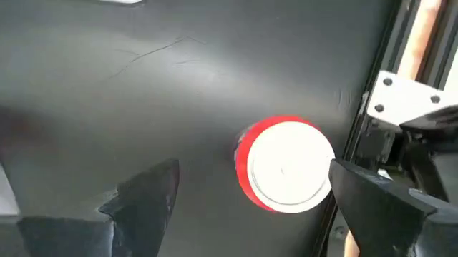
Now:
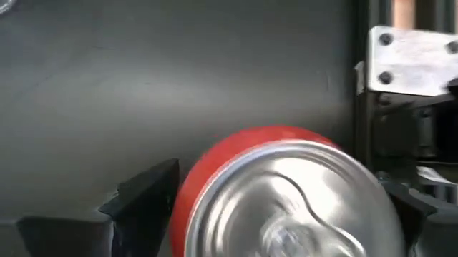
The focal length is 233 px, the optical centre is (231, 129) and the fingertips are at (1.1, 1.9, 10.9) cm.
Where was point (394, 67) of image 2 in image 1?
[386, 102]
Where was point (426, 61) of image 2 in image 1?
[409, 103]
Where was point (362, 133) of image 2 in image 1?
[353, 141]
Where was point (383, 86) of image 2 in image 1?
[375, 113]
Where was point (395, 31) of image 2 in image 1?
[395, 77]
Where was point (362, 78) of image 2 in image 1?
[364, 105]
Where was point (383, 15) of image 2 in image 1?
[394, 59]
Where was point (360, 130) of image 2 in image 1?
[352, 139]
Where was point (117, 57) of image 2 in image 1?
[203, 49]
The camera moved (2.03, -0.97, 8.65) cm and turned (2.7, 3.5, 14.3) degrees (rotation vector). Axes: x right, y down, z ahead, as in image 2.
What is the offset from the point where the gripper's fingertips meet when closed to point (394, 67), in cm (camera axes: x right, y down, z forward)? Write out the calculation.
Same point in image 1: (386, 102)
Lens distortion: small
With the camera's turn undone = (386, 102) rotated by (-2.7, -3.5, -14.3) degrees = (356, 80)
Shift in x = 356 - 394 = -38 px
Pixels from centre = 356 - 231 = 125 px
Depth = (focal length × move right - pixels from centre × move ahead) / shift = (233 × 2.03 - 125 × 8.65) / (-38) = (472.99 - 1081.25) / (-38) = -608.26 / (-38) = 16.0 cm
Right of the camera ≈ 11.4 cm
Down from the camera ≈ -4.3 cm
From the fingertips = (right, down, depth) - fingertips = (11.4, -4.3, 16.0) - (1.1, 1.9, 10.9) = (10.3, -6.2, 5.1) cm
Would closing now pinch that exact spot? no
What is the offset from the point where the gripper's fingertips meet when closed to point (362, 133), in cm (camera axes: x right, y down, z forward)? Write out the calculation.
Same point in image 1: (353, 141)
Lens distortion: small
With the camera's turn undone = (353, 141) rotated by (-2.7, -3.5, -14.3) degrees = (336, 123)
Shift in x = 336 - 362 = -26 px
Pixels from centre = 336 - 231 = 105 px
Depth = (focal length × move right - pixels from centre × move ahead) / shift = (233 × 2.03 - 105 × 8.65) / (-26) = (472.99 - 908.25) / (-26) = -435.26 / (-26) = 16.7 cm
Right of the camera = (x - centre x) × depth / focal length = (362 - 231) × 16.7 / 233 = 9.4 cm
Down from the camera = (y - centre y) × depth / focal length = (133 - 129) × 16.7 / 233 = 0.3 cm
From the fingertips = (right, down, depth) - fingertips = (9.4, 0.3, 16.7) - (1.1, 1.9, 10.9) = (8.3, -1.6, 5.8) cm
Would closing now pinch that exact spot? no
